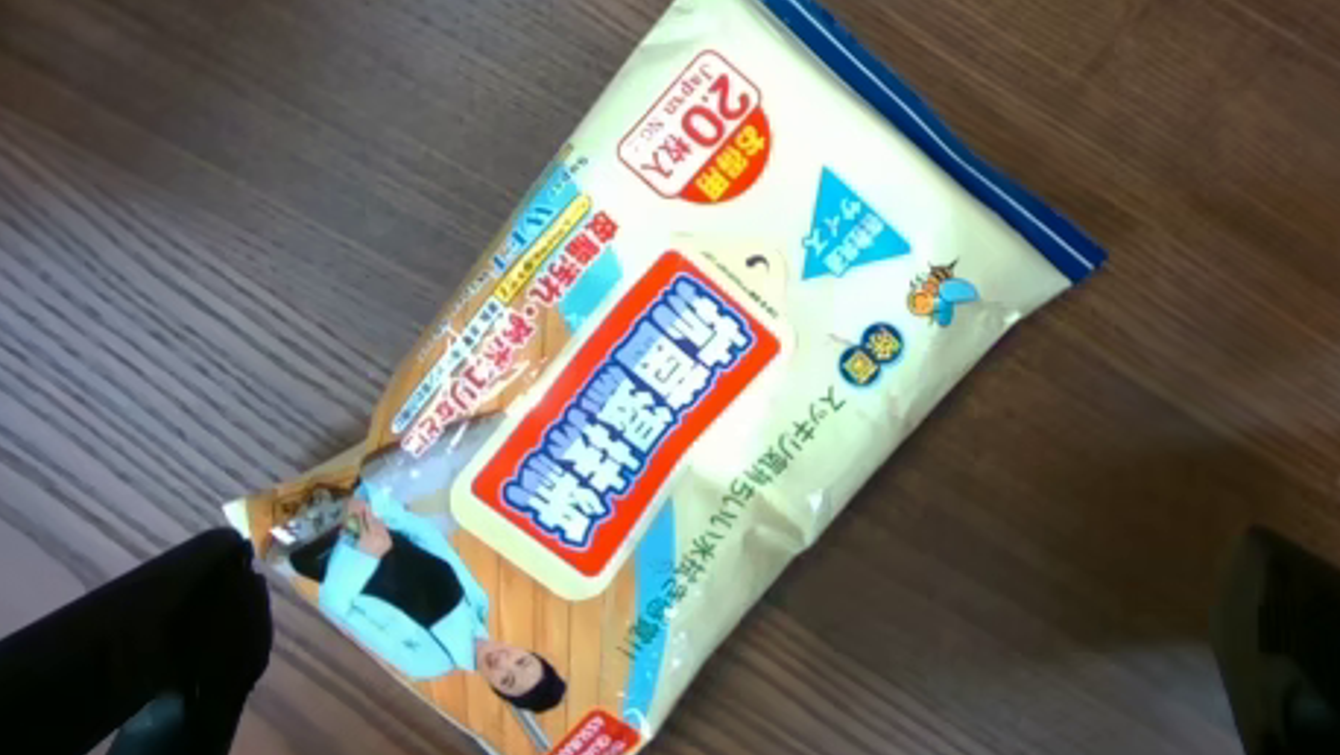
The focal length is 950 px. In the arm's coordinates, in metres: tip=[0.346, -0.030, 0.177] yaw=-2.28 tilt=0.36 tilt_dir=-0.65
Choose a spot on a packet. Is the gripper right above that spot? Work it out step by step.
Packet: at (762, 261)
Going straight down, the gripper lands at: (750, 313)
Gap right in the picture ~ 0.002 m
Gap up in the picture ~ 0.014 m
Picture right, in the arm's axes = (cos(yaw), sin(yaw)) = (cos(-2.28), sin(-2.28)) = (-0.651, -0.759)
Picture up, in the arm's axes = (-sin(yaw), cos(yaw)) = (0.759, -0.651)
Move = gap right * picture right + gap up * picture up = 0.002 * (-0.651, -0.759) + 0.014 * (0.759, -0.651) = (0.009, -0.011) m
New position = tip + move = (0.346, -0.030) + (0.009, -0.011) = (0.355, -0.041) m
Length of the move = sqrt(0.009**2 + (-0.011)**2) = 0.014 m
Lined up (within 0.02 m)? 0.014 < 0.02, so yes
